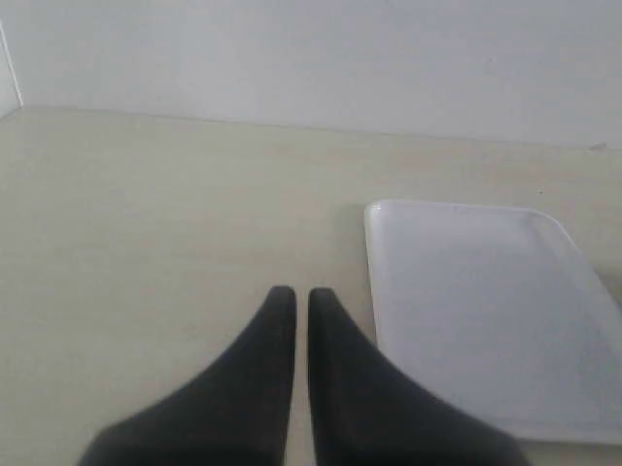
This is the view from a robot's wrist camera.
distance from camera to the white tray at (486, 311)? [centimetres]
37.2 cm
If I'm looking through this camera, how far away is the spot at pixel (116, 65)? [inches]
23.4 in
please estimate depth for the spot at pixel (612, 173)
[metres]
0.581 m
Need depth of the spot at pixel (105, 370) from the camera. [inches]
12.2 in
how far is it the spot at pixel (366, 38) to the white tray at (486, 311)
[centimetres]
33.7 cm
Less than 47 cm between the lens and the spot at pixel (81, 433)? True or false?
True
